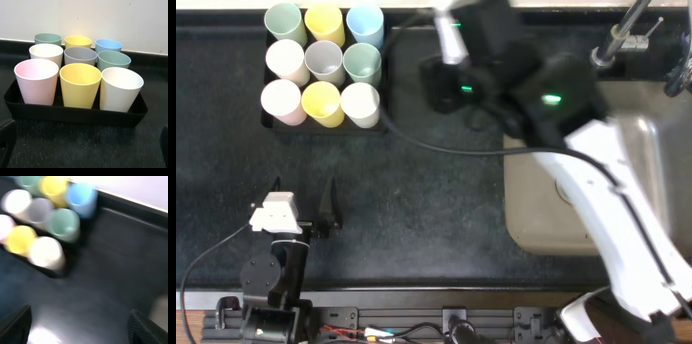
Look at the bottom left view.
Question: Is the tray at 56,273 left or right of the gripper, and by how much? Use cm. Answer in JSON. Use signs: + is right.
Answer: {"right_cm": -6.7}

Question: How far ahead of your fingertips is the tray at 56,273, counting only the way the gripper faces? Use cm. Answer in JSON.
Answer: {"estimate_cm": 28.3}

